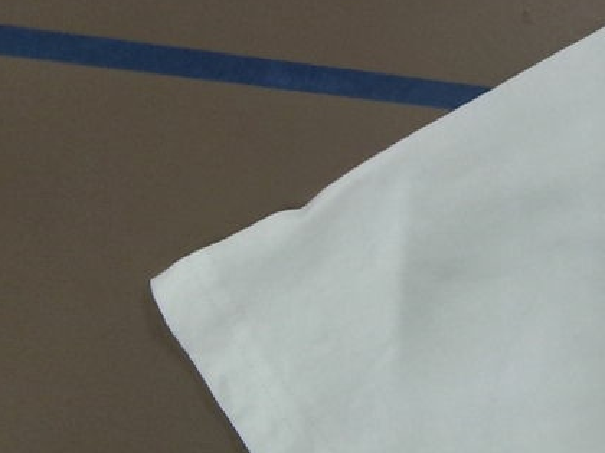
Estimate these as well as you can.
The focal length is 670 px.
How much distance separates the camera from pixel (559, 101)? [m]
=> Around 0.232 m.
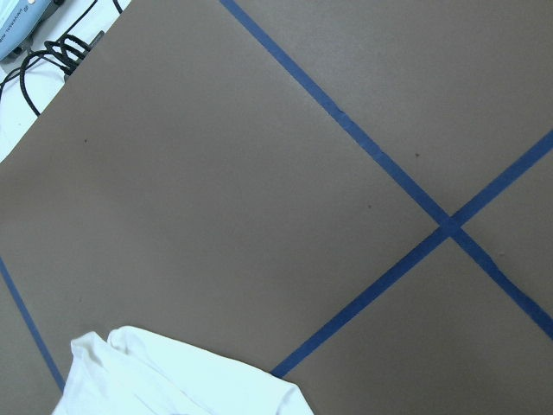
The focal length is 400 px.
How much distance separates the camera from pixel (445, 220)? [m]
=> Around 0.300 m.
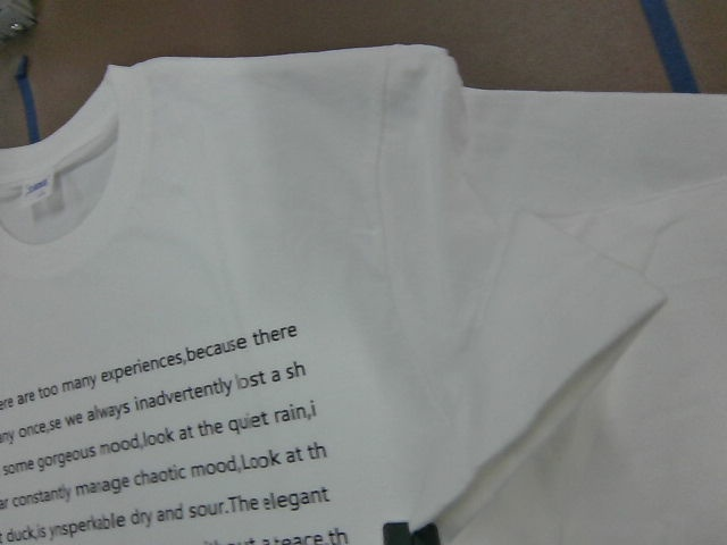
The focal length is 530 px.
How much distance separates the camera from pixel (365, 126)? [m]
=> Around 0.295 m.
